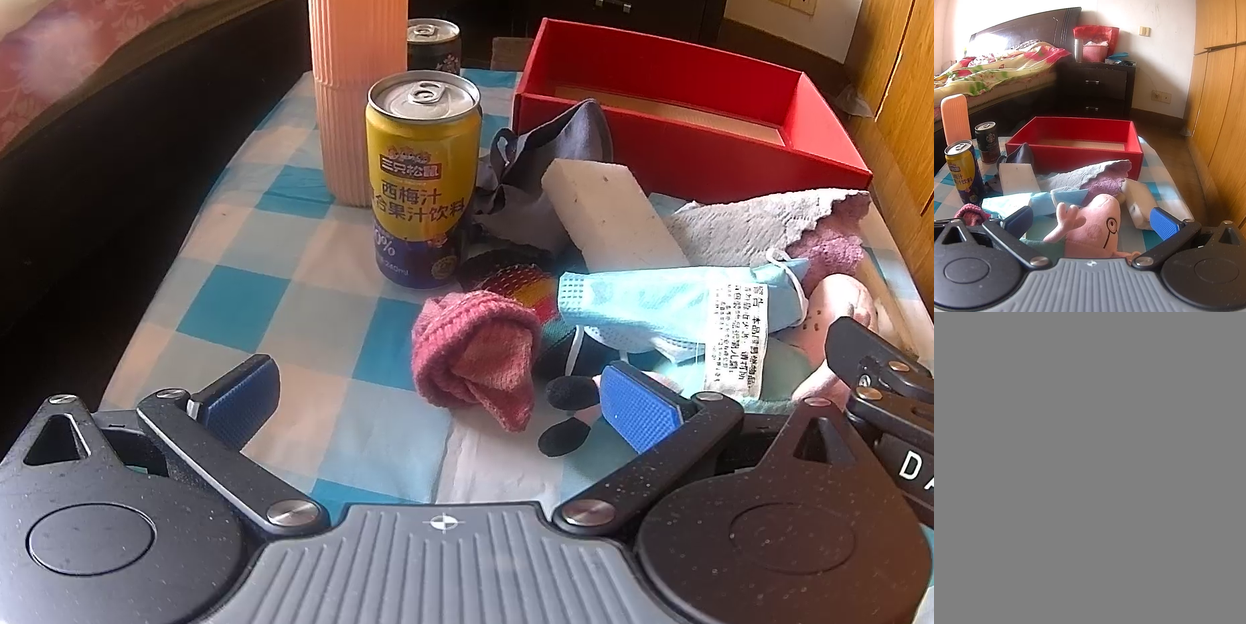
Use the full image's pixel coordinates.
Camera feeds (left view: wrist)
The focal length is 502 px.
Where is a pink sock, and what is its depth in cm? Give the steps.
Position in the image: (478, 356)
Opposite edges: (411, 351), (533, 365)
Size in the image = √((533 - 411)² + (365 - 351)²) = 123 px
Actual size ≈ 5.4 cm
Distance from the camera = focal length × actual size / size in the image = 502 × 5.4 / 123 = 22.0 cm
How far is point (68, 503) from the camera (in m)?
0.051
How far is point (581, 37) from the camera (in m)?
0.441
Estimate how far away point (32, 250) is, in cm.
34.9
